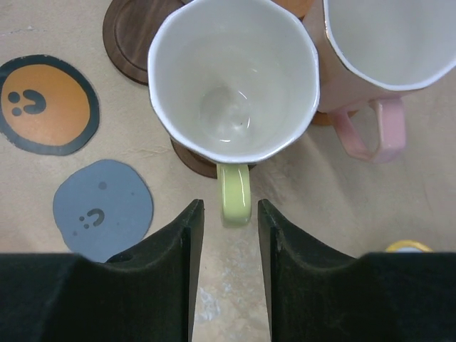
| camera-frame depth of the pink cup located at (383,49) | 8 inches |
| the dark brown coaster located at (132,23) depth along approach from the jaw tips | 7 inches |
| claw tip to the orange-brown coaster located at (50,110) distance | 8 inches |
